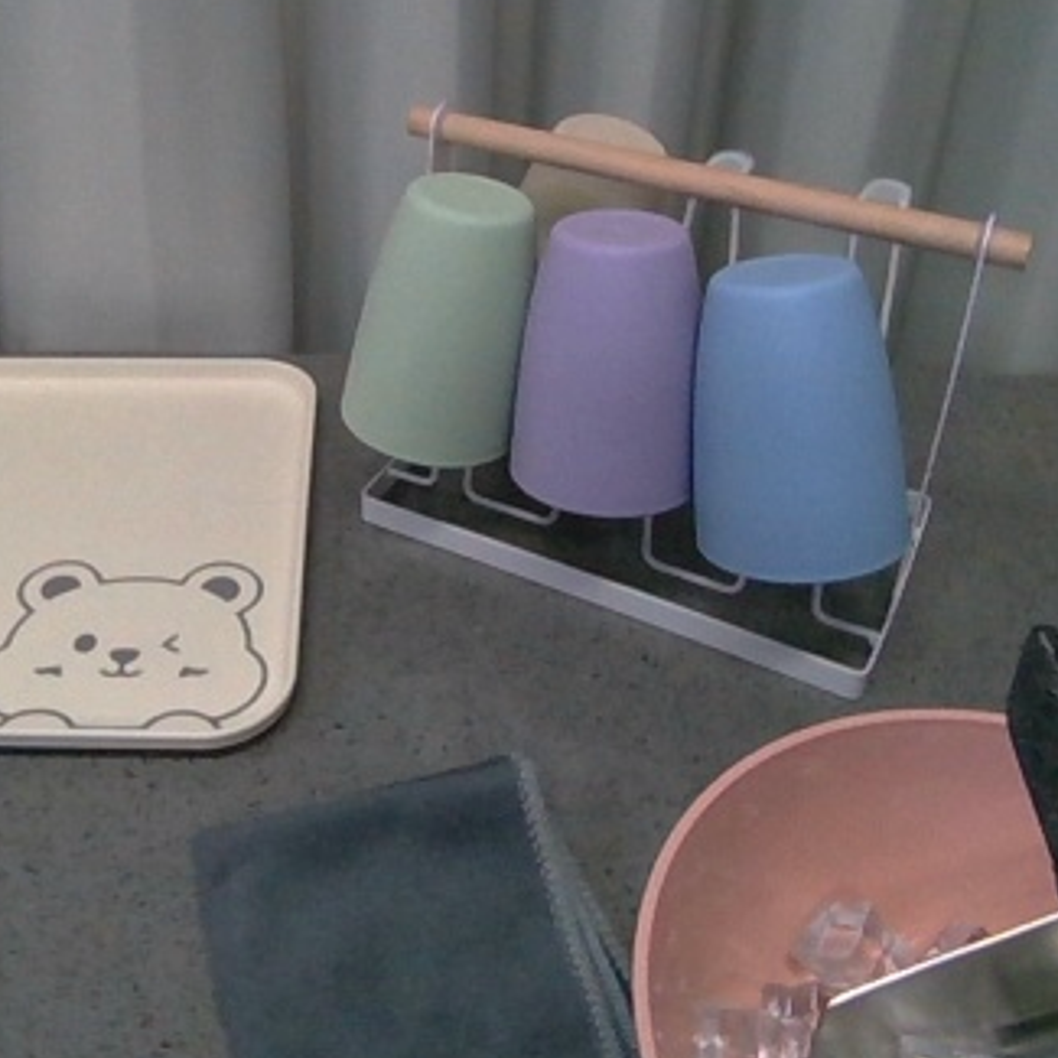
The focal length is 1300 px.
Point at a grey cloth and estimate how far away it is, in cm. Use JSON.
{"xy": [418, 961], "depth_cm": 40.1}
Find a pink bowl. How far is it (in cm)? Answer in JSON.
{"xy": [903, 808], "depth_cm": 37.5}
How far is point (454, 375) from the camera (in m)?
0.531
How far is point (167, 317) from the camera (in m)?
0.733
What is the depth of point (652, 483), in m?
0.508
